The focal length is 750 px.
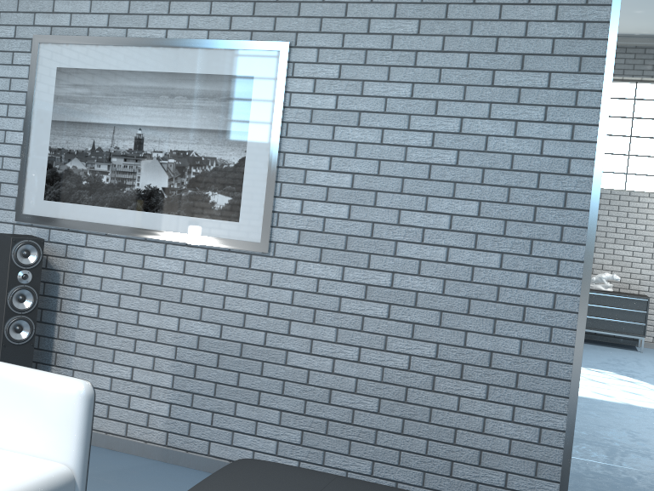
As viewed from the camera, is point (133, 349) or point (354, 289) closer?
point (354, 289)

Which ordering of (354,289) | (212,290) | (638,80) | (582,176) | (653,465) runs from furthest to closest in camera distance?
1. (638,80)
2. (653,465)
3. (212,290)
4. (354,289)
5. (582,176)

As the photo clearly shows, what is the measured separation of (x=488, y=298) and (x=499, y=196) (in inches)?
17.4

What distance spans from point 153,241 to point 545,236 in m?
1.91

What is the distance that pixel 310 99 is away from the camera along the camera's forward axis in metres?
3.55

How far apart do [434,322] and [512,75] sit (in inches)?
44.7

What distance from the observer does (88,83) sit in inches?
154

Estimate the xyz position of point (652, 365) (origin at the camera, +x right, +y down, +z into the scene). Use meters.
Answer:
(3.63, 1.34, 8.46)

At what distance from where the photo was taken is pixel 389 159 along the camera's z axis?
343 centimetres

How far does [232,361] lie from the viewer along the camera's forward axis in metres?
3.69

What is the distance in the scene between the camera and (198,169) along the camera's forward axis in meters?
3.72

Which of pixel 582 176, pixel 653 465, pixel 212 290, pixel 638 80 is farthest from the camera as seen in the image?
pixel 638 80

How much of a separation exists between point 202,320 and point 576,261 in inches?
70.0

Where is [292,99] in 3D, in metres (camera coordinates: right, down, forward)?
(-0.16, -0.70, 3.57)

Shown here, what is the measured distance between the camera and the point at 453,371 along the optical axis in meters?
3.34

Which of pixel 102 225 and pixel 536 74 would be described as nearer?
pixel 536 74

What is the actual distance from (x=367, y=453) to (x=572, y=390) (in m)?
0.96

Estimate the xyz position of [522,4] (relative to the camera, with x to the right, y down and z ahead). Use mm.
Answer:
(846, -1041, 3233)

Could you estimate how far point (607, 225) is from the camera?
32.7ft

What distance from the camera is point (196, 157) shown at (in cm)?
372

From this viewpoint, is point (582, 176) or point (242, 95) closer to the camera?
point (582, 176)

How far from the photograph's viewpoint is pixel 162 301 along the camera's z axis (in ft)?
12.5

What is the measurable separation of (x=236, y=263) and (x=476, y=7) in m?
1.63
